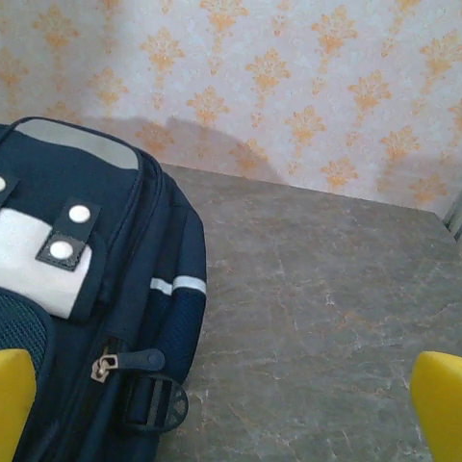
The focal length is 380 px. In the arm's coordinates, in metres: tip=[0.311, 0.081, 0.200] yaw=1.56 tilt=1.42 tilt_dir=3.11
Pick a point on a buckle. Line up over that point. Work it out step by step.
Buckle: at (152, 404)
Where the gripper would land: below the image
Offset right in the image ≈ -0.023 m
Offset up in the image ≈ 0.062 m
Image right, in the arm's axes = (cos(yaw), sin(yaw)) = (cos(1.56), sin(1.56)) = (0.011, 1.000)
Image up, in the arm's axes = (-sin(yaw), cos(yaw)) = (-1.000, 0.011)
Move = offset right × image right + offset up × image up = -0.023 × (0.011, 1.000) + 0.062 × (-1.000, 0.011) = (-0.062, -0.022) m
Target = tip + move = (0.311, 0.081) + (-0.062, -0.022) = (0.249, 0.059) m
Length of the move = √((-0.062)² + (-0.022)²) = 0.066 m
Already lined up (within 0.02 m)? 0.066 ≥ 0.02, so no
